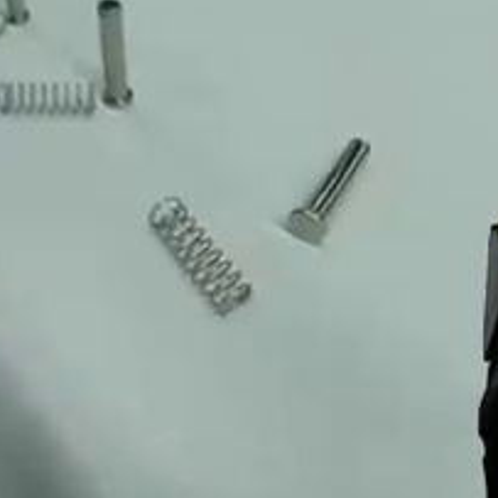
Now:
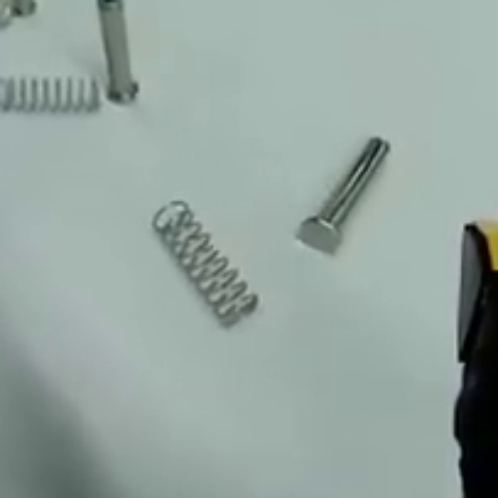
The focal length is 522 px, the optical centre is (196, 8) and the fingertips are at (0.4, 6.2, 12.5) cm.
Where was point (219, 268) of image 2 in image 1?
[214, 260]
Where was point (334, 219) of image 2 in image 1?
[320, 211]
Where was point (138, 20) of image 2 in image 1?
[131, 30]
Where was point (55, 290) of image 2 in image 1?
[53, 283]
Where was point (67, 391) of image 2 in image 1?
[56, 384]
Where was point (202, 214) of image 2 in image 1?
[195, 210]
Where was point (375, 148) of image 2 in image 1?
[356, 147]
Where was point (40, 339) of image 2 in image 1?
[38, 330]
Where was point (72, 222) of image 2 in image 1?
[70, 218]
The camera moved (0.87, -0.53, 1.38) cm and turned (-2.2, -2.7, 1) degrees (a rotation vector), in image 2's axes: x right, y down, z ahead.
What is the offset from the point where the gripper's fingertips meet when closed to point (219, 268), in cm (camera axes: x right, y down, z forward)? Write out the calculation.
Same point in image 1: (214, 260)
Lens distortion: large, but it has little effect on this depth
Corrected for the turn = (214, 260) rotated by (2.2, 2.7, -1) degrees = (242, 236)
Shift in y = 236 - 268 = -32 px
Pixels from centre = 236 - 8 = 228 px
Depth = (focal length × move down - pixels from centre × move ahead) / shift = (522 × (-0.53) - 228 × 1.38) / (-32) = (-276.66 - 314.64) / (-32) = -591.3 / (-32) = 18.5 cm
Right of the camera ≈ 0.9 cm
Down from the camera ≈ 10.1 cm
Offset = (right, down, depth) - fingertips = (0.9, 10.1, 18.5) - (0.4, 6.2, 12.5) = (0.5, 3.9, 6.0) cm
Would closing now pinch that exact spot? no
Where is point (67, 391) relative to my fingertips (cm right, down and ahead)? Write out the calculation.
Same point in image 1: (56, 384)
Lens distortion: too large to triangulate
Depth by eye ≈ 13.3 cm
Right of the camera ≈ -4.2 cm
Down from the camera ≈ 12.5 cm
Offset = (right, down, depth) - fingertips = (-4.2, 12.5, 13.3) - (0.4, 6.2, 12.5) = (-4.6, 6.3, 0.8) cm
Would closing now pinch that exact spot? no
